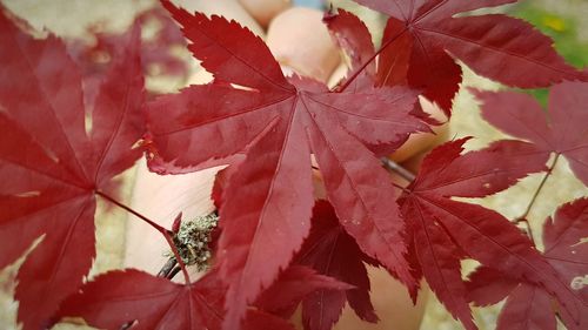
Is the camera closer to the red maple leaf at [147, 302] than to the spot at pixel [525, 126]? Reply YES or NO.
YES
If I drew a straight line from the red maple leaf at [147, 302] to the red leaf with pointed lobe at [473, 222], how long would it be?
Looks like 80mm.
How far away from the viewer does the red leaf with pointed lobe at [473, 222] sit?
Maybe 200mm.
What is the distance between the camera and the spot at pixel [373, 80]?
Roughly 219mm.
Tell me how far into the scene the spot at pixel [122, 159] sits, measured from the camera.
About 181mm from the camera.
